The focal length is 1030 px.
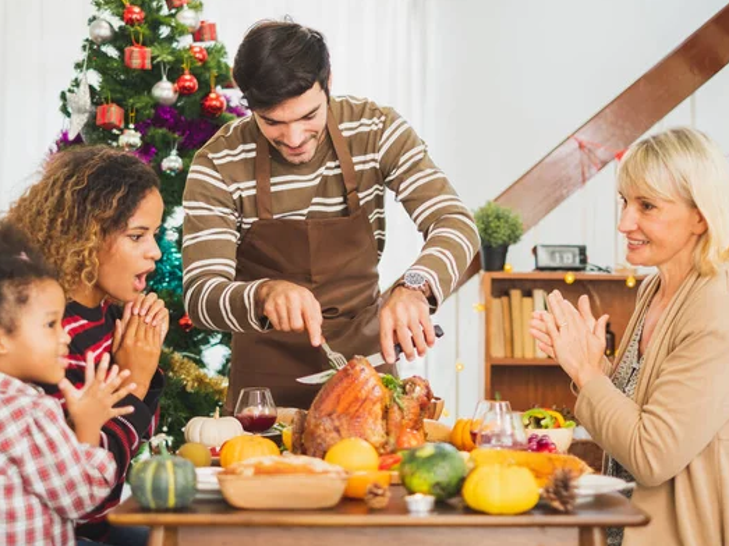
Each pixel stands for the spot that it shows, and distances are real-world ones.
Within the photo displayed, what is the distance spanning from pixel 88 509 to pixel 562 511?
0.74 metres

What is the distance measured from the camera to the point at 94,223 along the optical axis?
2.10 metres

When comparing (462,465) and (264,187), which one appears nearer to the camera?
(462,465)

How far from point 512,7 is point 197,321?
4094mm

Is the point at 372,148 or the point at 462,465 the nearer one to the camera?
the point at 462,465

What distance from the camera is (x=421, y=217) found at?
8.58 ft

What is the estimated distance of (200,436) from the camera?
6.67 feet

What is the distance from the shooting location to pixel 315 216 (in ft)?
8.58

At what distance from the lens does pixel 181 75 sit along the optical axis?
4.04 meters

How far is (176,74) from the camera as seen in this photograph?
416cm

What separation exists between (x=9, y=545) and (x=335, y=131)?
4.46 ft

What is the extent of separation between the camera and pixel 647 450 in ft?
6.04

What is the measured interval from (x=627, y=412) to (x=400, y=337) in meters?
0.45

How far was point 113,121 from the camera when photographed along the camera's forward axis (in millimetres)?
3958

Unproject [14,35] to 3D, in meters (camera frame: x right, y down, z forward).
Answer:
(-1.91, -1.30, 5.58)

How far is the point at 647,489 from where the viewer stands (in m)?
1.94

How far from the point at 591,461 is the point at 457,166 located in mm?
2372

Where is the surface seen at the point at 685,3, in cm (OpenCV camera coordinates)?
(186, -156, 599)

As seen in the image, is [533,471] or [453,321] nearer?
[533,471]

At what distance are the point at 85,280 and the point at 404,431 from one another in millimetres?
726

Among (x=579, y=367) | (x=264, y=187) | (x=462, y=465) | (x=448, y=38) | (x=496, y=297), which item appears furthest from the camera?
(x=448, y=38)

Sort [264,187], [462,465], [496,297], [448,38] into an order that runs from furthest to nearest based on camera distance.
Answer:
[448,38]
[496,297]
[264,187]
[462,465]

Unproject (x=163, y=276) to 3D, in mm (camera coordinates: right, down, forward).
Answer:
(-801, 14, 4087)
